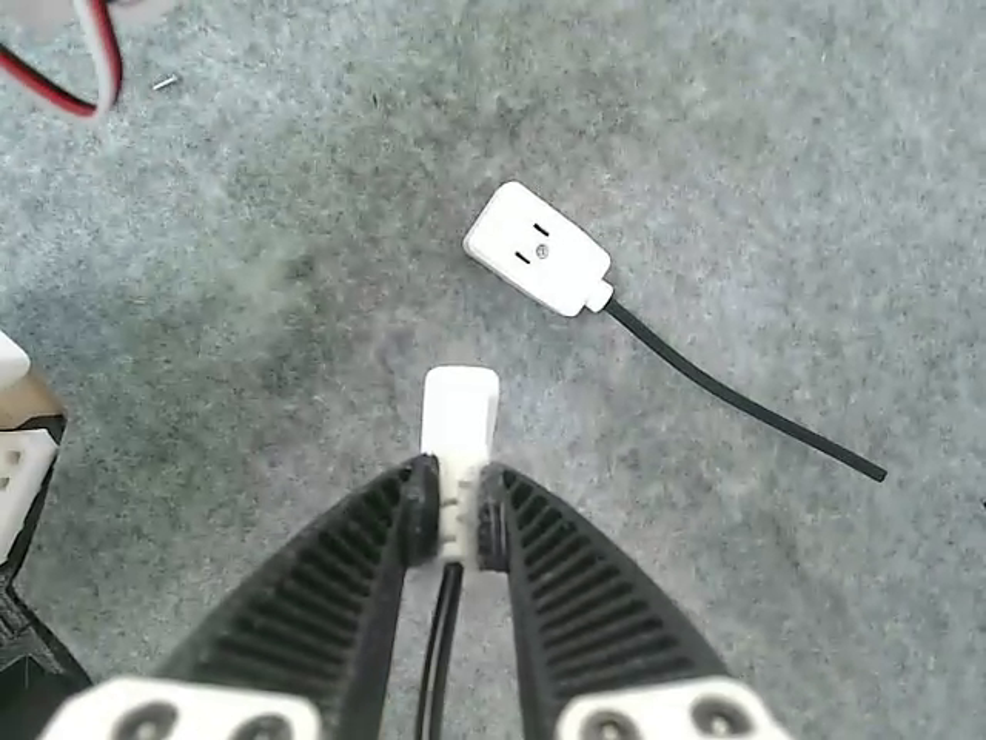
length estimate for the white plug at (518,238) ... 5.9 centimeters
